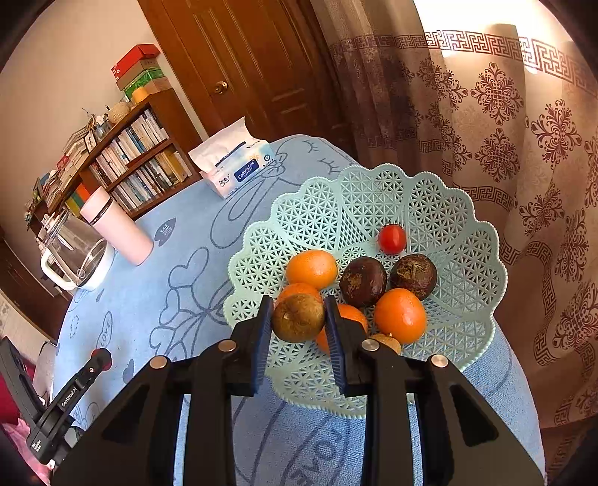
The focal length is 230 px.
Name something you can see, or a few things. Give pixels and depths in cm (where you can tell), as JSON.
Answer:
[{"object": "small red tomato", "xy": [391, 238], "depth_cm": 19.3}, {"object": "brownish-green round fruit", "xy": [298, 317], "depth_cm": 11.1}, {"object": "patterned curtain", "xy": [523, 150]}, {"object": "mint lattice fruit basket", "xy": [374, 194], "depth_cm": 22.3}]

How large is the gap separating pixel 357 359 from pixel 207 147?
1.346ft

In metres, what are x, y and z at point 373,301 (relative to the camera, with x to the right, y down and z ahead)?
(0.057, 0.042, 0.161)

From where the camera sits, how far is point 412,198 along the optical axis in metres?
0.200

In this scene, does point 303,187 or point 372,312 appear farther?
point 303,187

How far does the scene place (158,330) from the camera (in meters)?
0.244

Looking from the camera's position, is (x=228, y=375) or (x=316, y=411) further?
(x=316, y=411)

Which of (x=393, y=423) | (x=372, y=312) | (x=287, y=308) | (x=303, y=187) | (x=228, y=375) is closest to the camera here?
(x=393, y=423)

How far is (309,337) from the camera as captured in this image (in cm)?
11.1

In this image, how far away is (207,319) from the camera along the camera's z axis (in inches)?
9.05

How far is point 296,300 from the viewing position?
11.6 centimetres

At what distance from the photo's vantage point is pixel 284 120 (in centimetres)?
111.3

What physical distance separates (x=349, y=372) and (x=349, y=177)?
19.7 cm

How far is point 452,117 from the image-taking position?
1.256 feet

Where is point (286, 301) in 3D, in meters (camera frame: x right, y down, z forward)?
(-0.005, 0.029, 0.117)

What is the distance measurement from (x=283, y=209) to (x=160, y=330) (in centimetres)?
21.7

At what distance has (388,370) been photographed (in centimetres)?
6.3
